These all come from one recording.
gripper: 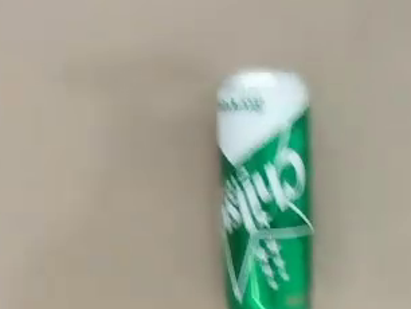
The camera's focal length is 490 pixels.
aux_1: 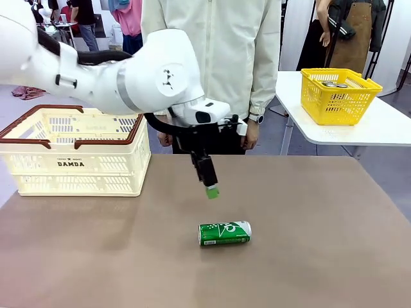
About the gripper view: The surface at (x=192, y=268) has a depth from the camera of 29.7 cm.
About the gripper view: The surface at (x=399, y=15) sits 31.2 cm from the camera.
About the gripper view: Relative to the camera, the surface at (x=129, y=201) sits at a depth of 29.2 cm.
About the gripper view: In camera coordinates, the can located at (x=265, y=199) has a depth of 24.9 cm.
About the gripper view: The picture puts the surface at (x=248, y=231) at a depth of 25.2 cm.
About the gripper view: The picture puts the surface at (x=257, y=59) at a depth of 30.1 cm.
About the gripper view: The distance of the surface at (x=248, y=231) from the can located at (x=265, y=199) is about 1.9 cm.
